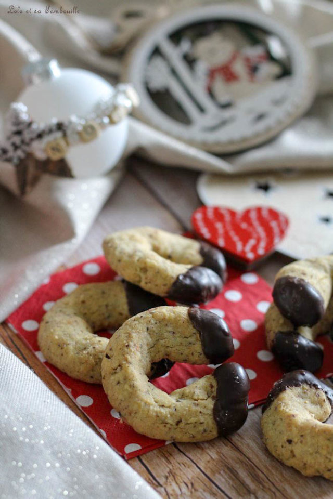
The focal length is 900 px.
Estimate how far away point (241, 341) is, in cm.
43.0
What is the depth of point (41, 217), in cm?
50.1
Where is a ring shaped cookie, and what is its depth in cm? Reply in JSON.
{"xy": [188, 401], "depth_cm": 38.0}
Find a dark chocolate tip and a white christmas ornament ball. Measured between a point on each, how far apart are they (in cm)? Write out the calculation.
Dark chocolate tip: at (230, 398), depth ≈ 37.7 cm
White christmas ornament ball: at (78, 104), depth ≈ 48.0 cm
Offset in the image plane ≈ 15.8 cm
Depth offset = 48.0 - 37.7 = 10.3 cm
Total distance = √(offset in the image plane² + depth offset²) = √(15.8² + 10.3²) = 18.9 cm
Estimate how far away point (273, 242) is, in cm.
48.2
